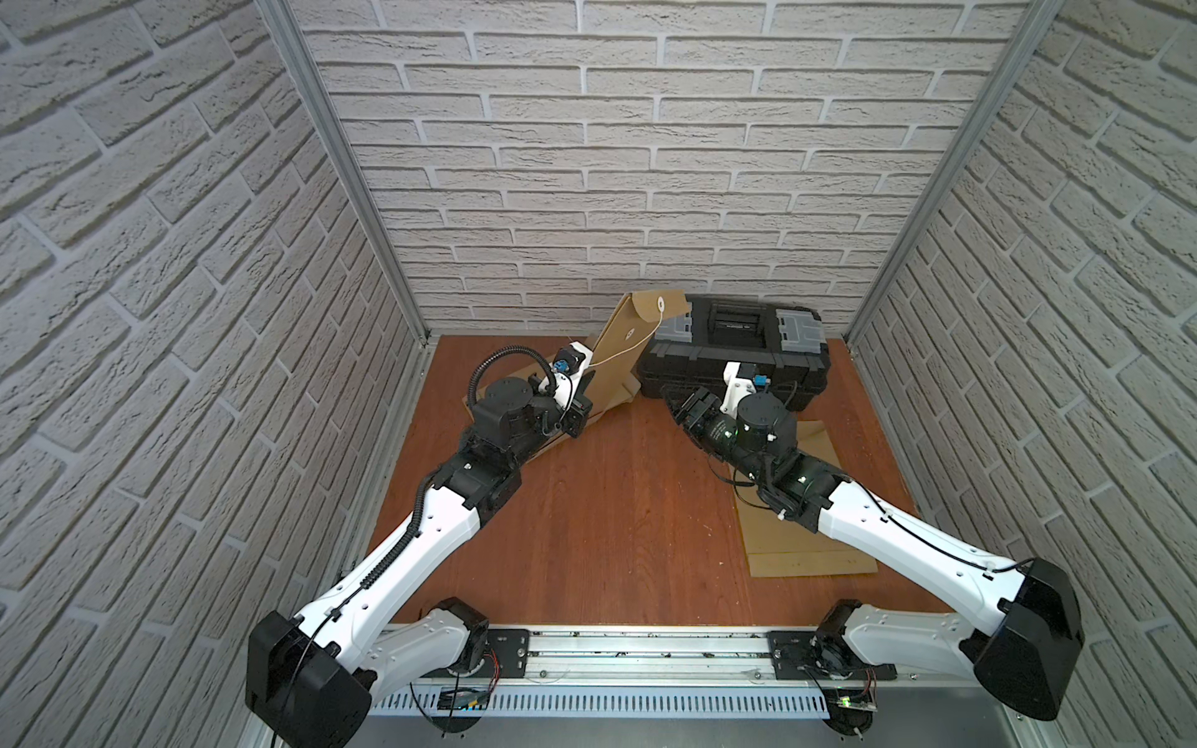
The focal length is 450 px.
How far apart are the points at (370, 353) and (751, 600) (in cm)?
94.5
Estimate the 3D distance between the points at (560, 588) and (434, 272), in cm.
79.2
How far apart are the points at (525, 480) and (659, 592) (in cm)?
35.0
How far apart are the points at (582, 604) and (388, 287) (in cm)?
85.4
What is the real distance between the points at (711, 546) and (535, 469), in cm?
39.6
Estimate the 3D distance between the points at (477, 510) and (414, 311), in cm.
82.5
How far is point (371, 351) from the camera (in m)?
1.030
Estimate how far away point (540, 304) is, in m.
1.202
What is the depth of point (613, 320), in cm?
63.0
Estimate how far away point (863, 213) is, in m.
0.999
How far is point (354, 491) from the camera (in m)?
0.971
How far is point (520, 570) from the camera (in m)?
0.852
